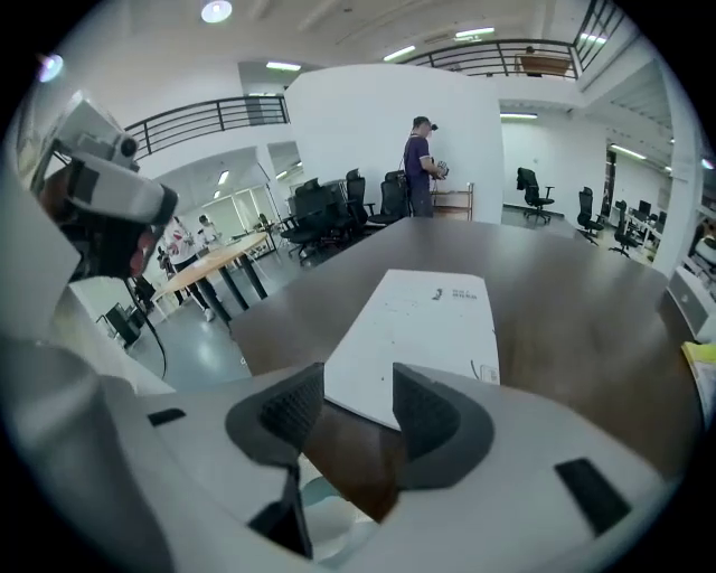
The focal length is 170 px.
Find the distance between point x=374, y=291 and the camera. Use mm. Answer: 320 mm
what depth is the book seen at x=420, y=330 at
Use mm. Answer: 213 mm
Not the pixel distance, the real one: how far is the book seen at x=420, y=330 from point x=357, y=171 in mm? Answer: 2714 mm
